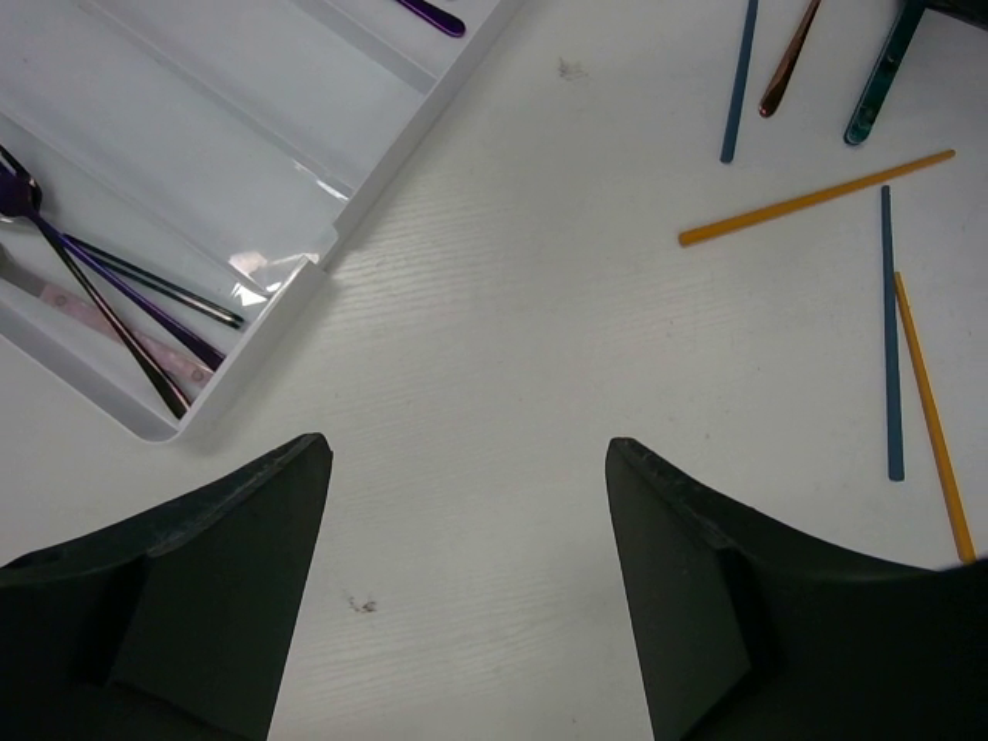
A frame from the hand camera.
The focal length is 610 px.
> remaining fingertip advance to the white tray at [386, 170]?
The white tray at [386, 170] is 23.5 cm ahead.
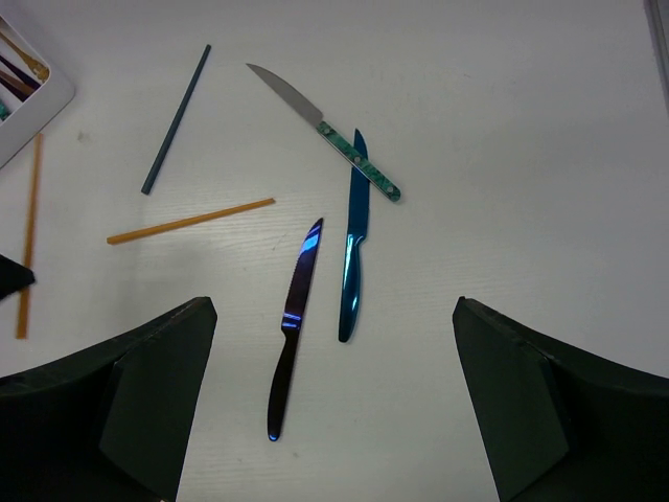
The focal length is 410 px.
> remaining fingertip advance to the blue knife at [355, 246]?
The blue knife at [355, 246] is 18.3 cm ahead.
